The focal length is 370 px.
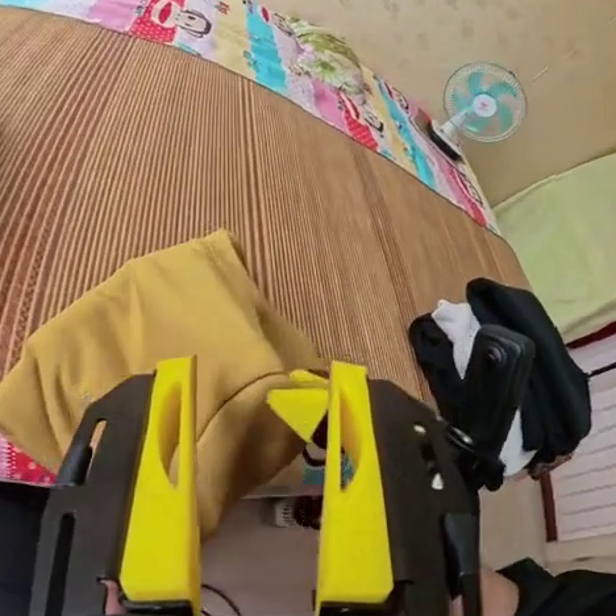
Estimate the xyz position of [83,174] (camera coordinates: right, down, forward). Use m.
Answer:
(-0.280, -0.182, 0.412)

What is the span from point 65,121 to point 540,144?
2.168m

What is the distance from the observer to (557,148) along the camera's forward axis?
1.762m

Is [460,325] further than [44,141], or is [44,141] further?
[460,325]

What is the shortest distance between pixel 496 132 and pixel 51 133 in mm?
1620

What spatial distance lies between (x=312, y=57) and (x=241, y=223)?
0.943m

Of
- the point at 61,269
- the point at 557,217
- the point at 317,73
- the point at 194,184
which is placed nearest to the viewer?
the point at 61,269

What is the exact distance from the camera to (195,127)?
0.588 m

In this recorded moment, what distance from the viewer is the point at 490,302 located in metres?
0.631

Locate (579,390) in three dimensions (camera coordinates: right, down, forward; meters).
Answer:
(0.484, 0.123, 0.552)

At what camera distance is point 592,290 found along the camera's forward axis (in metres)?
1.711

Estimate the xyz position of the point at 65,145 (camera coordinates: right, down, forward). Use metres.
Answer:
(-0.317, -0.234, 0.415)

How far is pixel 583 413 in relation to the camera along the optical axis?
1.730ft

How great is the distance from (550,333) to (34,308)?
0.756 metres

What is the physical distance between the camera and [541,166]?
1882 millimetres

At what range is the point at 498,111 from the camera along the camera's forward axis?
1346mm

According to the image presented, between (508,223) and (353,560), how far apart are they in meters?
2.477

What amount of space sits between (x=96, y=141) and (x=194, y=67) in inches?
14.55

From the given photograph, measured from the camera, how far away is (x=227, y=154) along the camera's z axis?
60.0 centimetres

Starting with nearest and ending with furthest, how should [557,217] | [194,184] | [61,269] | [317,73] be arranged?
1. [61,269]
2. [194,184]
3. [317,73]
4. [557,217]

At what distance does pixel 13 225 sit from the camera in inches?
12.77

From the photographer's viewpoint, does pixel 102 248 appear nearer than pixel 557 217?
Yes

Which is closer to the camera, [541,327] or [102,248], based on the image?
[102,248]
